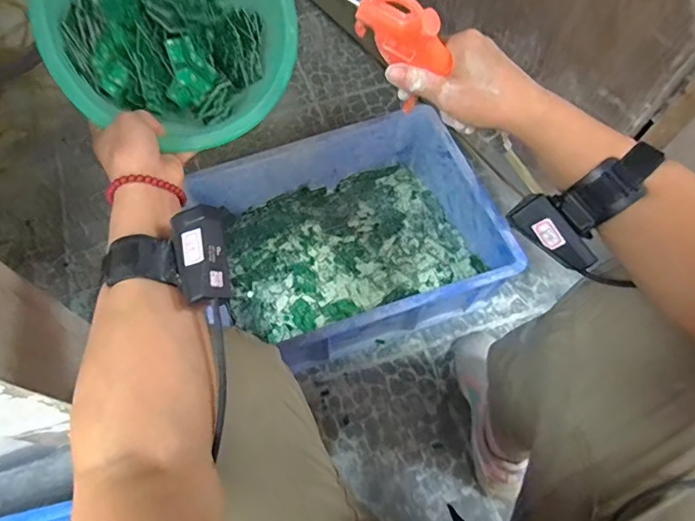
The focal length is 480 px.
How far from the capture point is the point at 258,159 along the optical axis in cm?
84.0

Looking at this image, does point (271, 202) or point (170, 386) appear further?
point (271, 202)

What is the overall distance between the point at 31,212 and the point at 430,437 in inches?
36.48

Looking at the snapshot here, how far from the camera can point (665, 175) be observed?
1.160 feet

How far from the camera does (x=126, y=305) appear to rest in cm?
31.7

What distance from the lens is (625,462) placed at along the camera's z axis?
0.41m

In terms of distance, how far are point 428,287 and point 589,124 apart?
478 millimetres

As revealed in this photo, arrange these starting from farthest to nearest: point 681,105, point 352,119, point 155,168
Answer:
1. point 352,119
2. point 681,105
3. point 155,168

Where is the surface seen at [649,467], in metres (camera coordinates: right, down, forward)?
(0.237, 0.163, 0.402)

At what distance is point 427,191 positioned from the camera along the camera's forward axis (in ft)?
3.08

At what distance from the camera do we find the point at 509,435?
666mm

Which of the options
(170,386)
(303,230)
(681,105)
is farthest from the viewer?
(303,230)

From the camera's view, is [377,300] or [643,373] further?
[377,300]

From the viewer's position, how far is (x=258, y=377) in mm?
396

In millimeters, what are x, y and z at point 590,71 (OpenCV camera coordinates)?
(337, -264, 705)

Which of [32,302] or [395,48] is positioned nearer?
[395,48]

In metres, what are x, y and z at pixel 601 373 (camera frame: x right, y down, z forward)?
(0.214, 0.096, 0.430)

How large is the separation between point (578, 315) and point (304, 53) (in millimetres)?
962

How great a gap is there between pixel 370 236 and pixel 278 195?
195 mm

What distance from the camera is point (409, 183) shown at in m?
0.97

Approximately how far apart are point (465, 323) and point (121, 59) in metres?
0.68

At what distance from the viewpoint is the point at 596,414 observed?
1.413 ft

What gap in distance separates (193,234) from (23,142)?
39.67 inches
